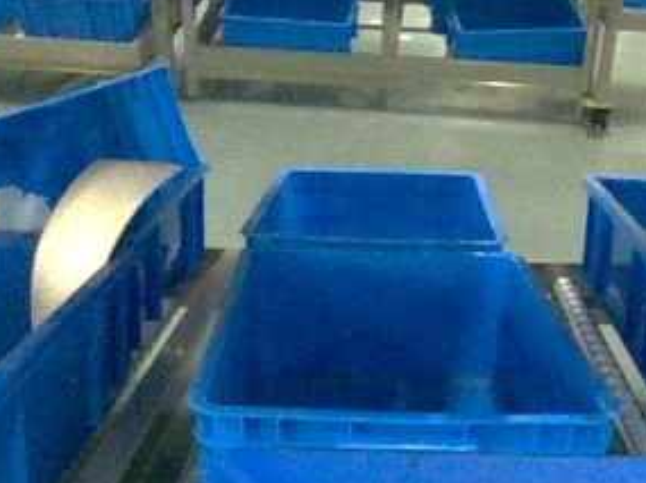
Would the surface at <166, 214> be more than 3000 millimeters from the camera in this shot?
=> no
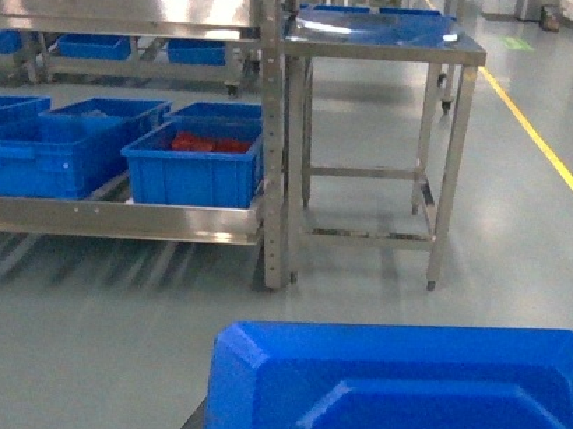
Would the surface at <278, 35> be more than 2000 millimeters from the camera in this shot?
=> no
